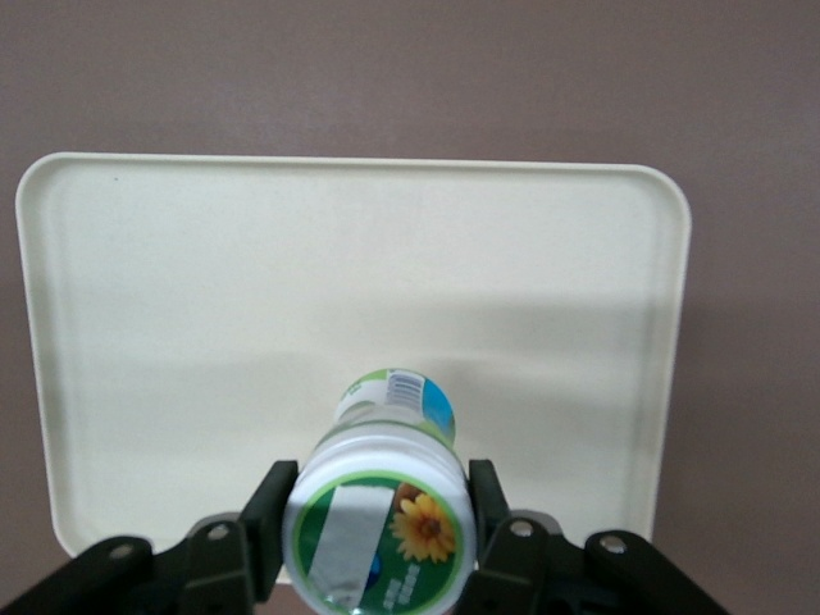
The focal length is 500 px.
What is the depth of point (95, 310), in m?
0.305
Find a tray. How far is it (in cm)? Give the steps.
Pixel: (212, 297)
Edges: (33, 354), (673, 354)
Size in the image = 673 - 33 = 640 px
True size ≈ 39.0 cm
Depth = focal length · true size / size in the image = 500 · 39.0 / 640 = 30.5 cm
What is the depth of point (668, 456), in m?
0.304
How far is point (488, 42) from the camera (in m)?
0.268
